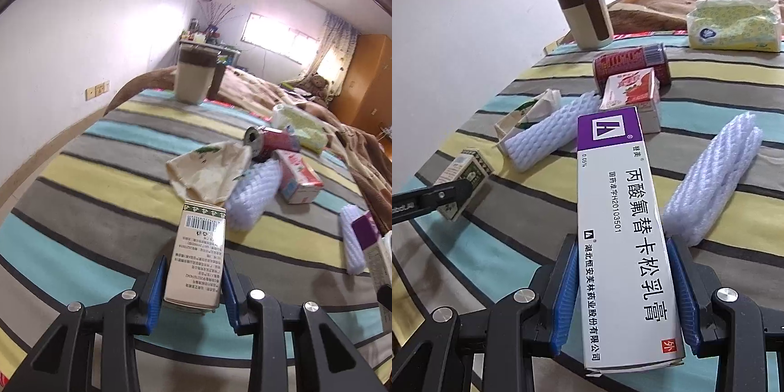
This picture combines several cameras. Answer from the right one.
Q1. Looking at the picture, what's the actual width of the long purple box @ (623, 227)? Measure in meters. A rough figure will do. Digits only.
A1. 0.03

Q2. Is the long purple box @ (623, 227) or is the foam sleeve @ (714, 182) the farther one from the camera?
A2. foam sleeve

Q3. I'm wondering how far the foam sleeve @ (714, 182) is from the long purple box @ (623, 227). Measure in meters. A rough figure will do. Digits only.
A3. 0.08

